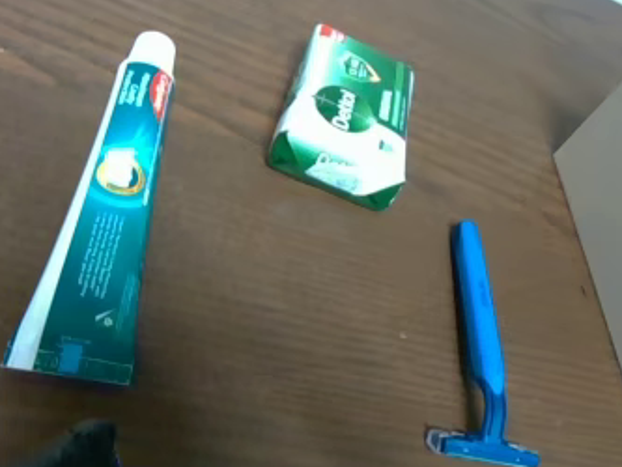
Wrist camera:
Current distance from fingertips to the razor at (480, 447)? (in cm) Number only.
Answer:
13
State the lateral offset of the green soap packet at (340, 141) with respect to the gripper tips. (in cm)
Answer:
left: 2
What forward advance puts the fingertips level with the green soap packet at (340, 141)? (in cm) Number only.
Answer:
17
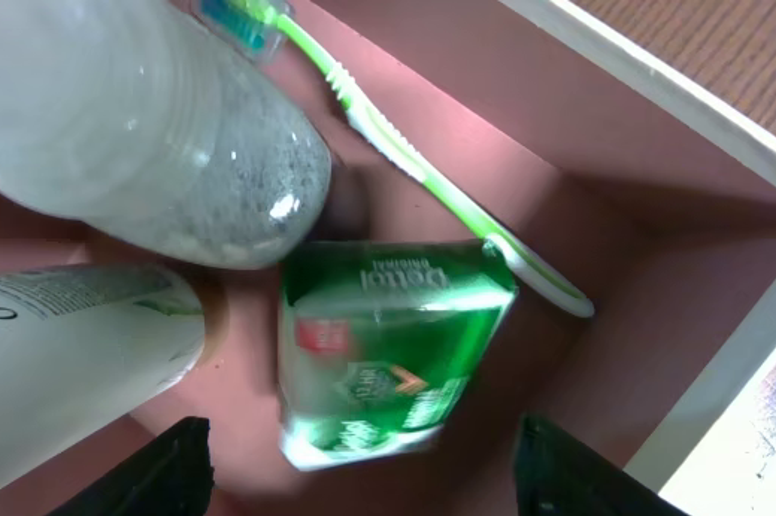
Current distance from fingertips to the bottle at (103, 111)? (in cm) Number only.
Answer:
7
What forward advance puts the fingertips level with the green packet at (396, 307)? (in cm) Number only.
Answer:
4
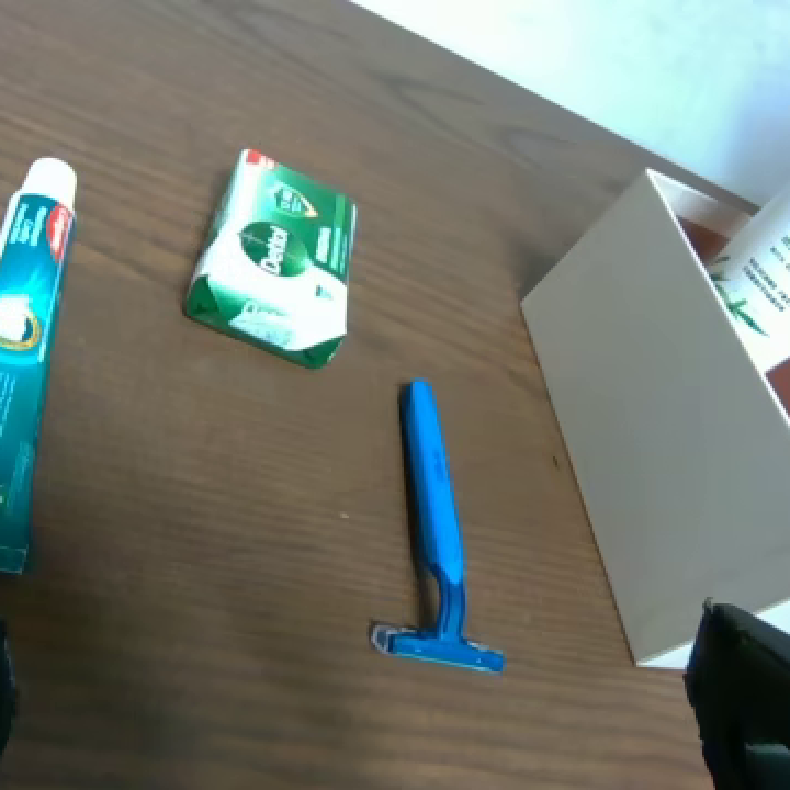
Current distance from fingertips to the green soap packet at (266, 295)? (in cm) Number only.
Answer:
17
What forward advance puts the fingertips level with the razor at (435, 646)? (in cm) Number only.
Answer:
9
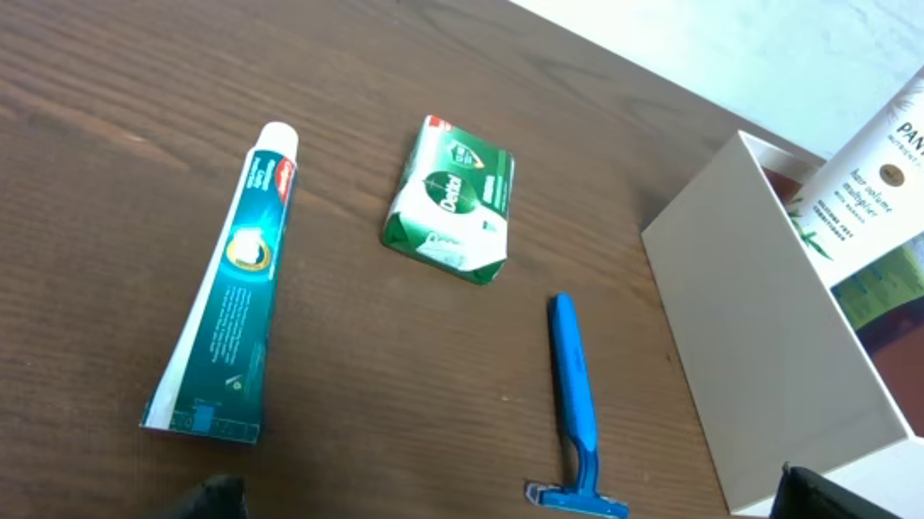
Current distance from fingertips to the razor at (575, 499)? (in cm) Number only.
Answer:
13
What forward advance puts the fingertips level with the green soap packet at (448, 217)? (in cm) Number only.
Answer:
18
